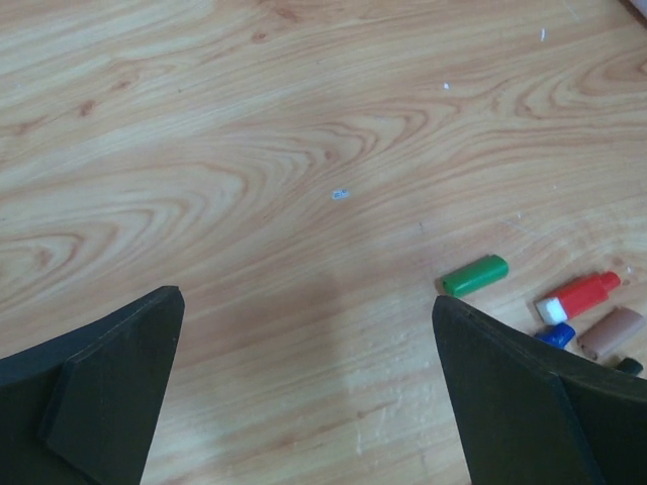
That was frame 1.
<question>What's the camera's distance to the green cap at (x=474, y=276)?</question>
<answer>Approximately 8.4 in</answer>
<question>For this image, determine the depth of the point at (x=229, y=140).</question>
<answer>Approximately 8.7 in</answer>
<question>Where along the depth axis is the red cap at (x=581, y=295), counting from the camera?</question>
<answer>Approximately 8.4 in</answer>
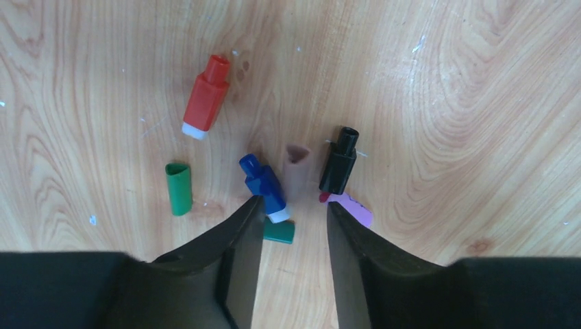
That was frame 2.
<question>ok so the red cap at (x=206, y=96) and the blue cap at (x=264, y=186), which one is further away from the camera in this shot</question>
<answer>The blue cap</answer>
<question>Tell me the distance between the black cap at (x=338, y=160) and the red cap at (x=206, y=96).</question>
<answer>Approximately 2.6 in</answer>
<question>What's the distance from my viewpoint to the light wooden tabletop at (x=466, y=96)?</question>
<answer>Approximately 5.1 in</answer>
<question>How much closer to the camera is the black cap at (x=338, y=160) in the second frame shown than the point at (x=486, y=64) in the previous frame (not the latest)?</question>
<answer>3.8 in</answer>
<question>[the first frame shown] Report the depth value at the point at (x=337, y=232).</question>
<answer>Approximately 8.6 in</answer>
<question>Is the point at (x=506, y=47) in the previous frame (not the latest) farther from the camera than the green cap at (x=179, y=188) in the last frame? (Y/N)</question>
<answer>Y</answer>
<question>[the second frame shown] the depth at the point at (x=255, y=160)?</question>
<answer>Approximately 6.0 in</answer>
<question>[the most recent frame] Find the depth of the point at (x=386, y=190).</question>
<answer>Approximately 6.3 in</answer>
